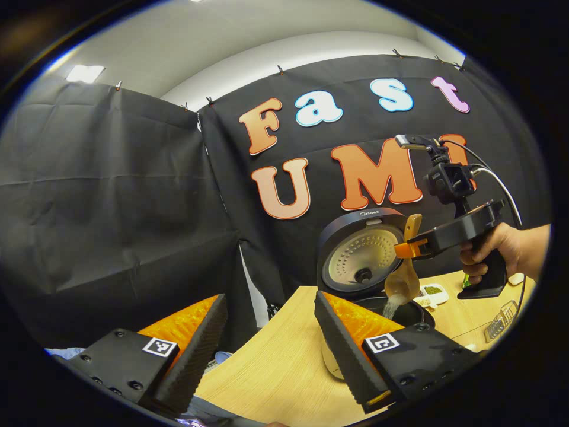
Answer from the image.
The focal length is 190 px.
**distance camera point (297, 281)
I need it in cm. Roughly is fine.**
108 centimeters

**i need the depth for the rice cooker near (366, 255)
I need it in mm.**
384 millimeters

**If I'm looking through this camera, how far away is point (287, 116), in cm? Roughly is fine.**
88 centimeters

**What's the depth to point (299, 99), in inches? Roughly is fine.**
33 inches

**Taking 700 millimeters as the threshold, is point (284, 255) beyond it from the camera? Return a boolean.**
True

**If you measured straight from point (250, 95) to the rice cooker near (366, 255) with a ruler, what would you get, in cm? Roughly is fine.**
117 centimeters

